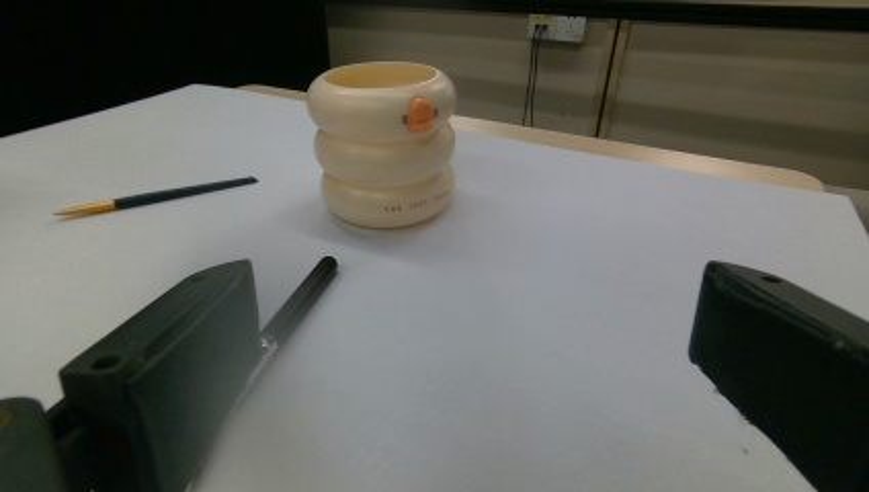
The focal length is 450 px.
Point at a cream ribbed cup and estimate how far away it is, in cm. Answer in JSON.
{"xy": [382, 105], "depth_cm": 26.9}
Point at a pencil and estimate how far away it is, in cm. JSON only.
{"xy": [154, 197], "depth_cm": 35.9}
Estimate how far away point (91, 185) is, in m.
0.388
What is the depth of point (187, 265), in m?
0.288
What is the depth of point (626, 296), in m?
0.259
